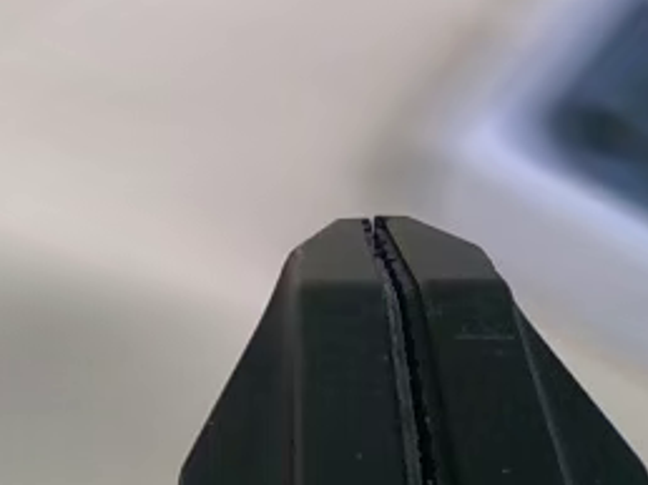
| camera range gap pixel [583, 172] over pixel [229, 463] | 3.7 in |
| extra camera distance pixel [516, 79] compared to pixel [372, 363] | 4.0 in |
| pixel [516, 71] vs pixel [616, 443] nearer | pixel [616, 443] |
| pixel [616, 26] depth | 7.2 in |
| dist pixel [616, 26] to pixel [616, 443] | 5.2 in |
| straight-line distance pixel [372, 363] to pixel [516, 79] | 4.4 in |
